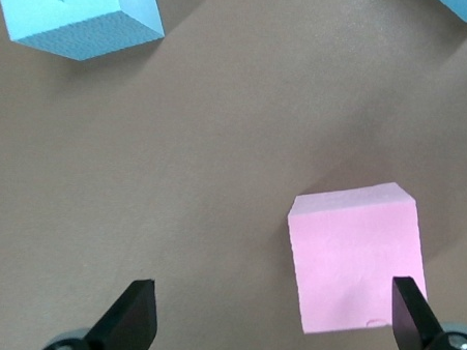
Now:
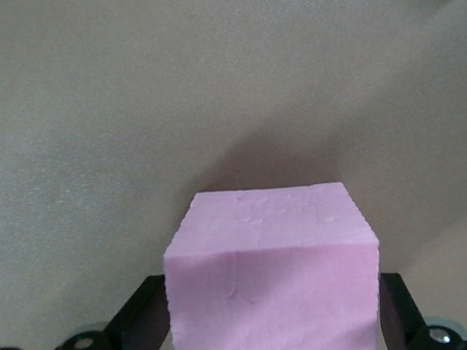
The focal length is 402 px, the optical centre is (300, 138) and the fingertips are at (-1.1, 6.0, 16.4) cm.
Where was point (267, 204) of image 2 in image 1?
[345, 195]
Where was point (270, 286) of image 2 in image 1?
[351, 232]
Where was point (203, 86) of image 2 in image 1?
[296, 125]
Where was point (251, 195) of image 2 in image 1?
[333, 193]
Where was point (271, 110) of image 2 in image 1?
[342, 136]
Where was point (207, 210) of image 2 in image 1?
[307, 200]
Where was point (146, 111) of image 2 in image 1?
[261, 144]
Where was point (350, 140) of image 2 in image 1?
[398, 153]
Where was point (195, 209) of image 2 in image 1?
[298, 201]
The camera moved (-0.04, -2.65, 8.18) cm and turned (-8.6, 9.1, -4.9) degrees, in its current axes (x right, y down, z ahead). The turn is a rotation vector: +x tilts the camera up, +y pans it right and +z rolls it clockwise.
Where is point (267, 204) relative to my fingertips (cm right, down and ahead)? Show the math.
In image 1: (345, 195)
Lens distortion: small
Corrected for the turn = (345, 195) rotated by (8.6, -9.1, 4.9) degrees = (278, 135)
Parallax in y = 135 − 204 = -69 px
Pixels from centre = 135 − 138 = -3 px
Depth = (focal length × move down − pixels from centre × move ahead) ÷ parallax = (402 × (-2.65) − (-3) × 8.18) ÷ (-69) = (-1065.3 − (-24.54)) ÷ (-69) = -1040.76 ÷ (-69) = 15.1 cm
Right of the camera = (x − centre x) × depth ÷ focal length = (267 − 300) × 15.1 ÷ 402 = -1.2 cm
Down from the camera = (y − centre y) × depth ÷ focal length = (204 − 138) × 15.1 ÷ 402 = 2.5 cm
From the fingertips = (right, down, depth) − fingertips = (-1.2, 2.5, 15.1) − (-1.1, 6.0, 16.4) = (-0.1, -3.5, -1.3) cm
If I closed now, would that point be between the fingertips? no
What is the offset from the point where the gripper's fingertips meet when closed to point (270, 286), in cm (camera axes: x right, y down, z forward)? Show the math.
In image 1: (351, 232)
Lens distortion: small
Corrected for the turn = (351, 232) rotated by (8.6, -9.1, 4.9) degrees = (281, 171)
Parallax in y = 171 − 286 = -115 px
Pixels from centre = 171 − 138 = 33 px
Depth = (focal length × move down − pixels from centre × move ahead) ÷ parallax = (402 × (-2.65) − 33 × 8.18) ÷ (-115) = (-1065.3 − 269.94) ÷ (-115) = -1335.24 ÷ (-115) = 11.6 cm
Right of the camera = (x − centre x) × depth ÷ focal length = (270 − 300) × 11.6 ÷ 402 = -0.9 cm
Down from the camera = (y − centre y) × depth ÷ focal length = (286 − 138) × 11.6 ÷ 402 = 4.3 cm
From the fingertips = (right, down, depth) − fingertips = (-0.9, 4.3, 11.6) − (-1.1, 6.0, 16.4) = (0.2, -1.7, -4.8) cm
If I closed now, would that point be between the fingertips? no
